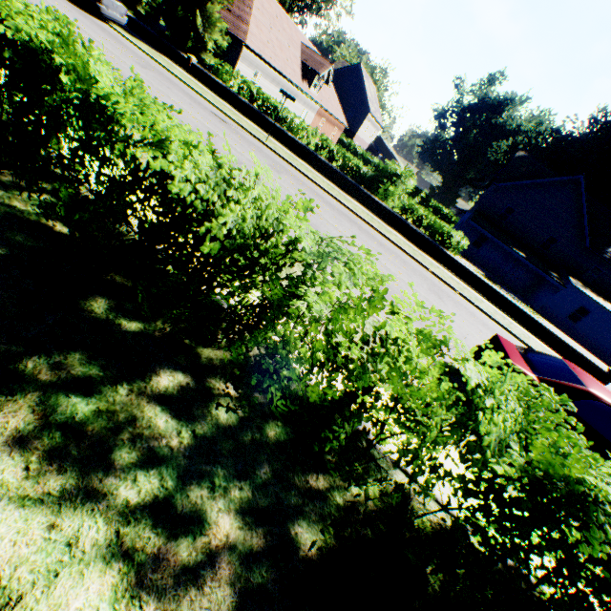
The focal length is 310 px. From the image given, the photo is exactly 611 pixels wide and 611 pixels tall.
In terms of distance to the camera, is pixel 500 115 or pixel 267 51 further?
pixel 500 115

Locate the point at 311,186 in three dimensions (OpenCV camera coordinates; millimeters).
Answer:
(287, -5492, 14117)

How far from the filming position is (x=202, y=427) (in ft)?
8.89

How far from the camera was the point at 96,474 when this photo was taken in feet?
6.77

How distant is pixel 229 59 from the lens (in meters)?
22.5

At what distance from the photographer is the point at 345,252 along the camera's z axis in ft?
7.57

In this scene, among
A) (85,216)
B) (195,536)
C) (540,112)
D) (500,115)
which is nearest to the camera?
(195,536)

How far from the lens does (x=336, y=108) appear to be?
40062 millimetres

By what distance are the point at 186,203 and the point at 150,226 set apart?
20.5 inches

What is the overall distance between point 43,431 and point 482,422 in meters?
2.92

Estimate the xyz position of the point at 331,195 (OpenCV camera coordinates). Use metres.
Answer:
(1.28, -5.37, 14.88)

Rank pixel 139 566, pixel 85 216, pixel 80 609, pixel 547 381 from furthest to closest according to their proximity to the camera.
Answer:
pixel 547 381 → pixel 85 216 → pixel 139 566 → pixel 80 609

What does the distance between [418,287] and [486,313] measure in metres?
5.13

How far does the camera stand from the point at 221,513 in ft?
7.51

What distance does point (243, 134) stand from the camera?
48.5 ft

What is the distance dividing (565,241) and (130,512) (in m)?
39.8

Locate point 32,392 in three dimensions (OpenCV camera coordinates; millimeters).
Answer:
(-1976, 633, 2215)

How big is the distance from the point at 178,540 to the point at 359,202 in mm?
17842

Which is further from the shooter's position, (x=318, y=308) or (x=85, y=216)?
(x=85, y=216)

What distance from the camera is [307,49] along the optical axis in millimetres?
31500

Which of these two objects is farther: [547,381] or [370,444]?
[547,381]

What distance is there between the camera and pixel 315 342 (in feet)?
8.38

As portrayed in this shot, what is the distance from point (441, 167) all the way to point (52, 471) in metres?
85.3
